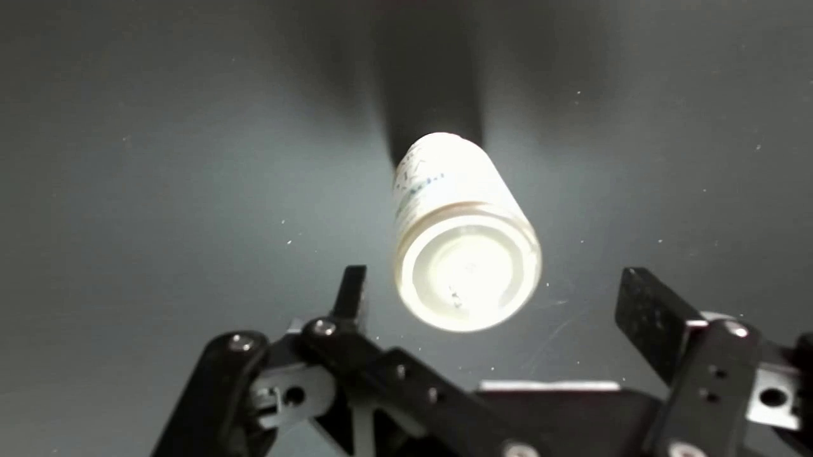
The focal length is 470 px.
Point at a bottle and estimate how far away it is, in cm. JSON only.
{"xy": [467, 254], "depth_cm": 15.3}
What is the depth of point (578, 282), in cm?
28.7
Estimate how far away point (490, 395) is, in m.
0.096
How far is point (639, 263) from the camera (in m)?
0.284
